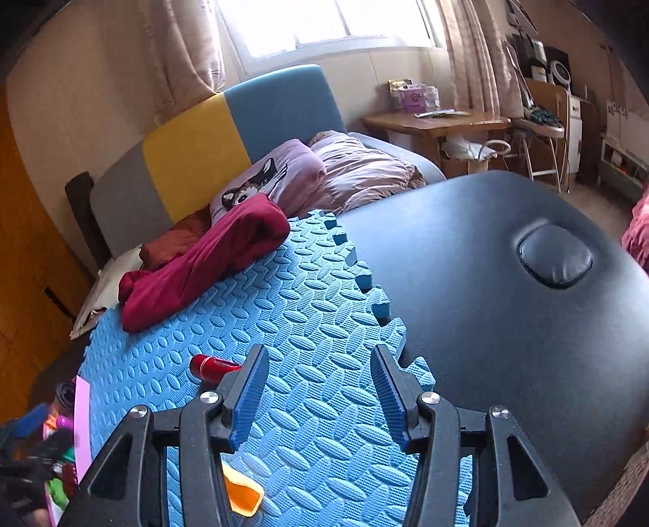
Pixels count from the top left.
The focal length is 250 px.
Checking: how far is pixel x=447, y=326 from my camera right now (inches)? Answer: About 8.1in
Which object has the greater depth, pixel x=278, y=281 or pixel x=300, y=226? Answer: Pixel x=300, y=226
how far away is pixel x=447, y=326 from pixel x=291, y=124
I need it in inches. Answer: About 33.1in
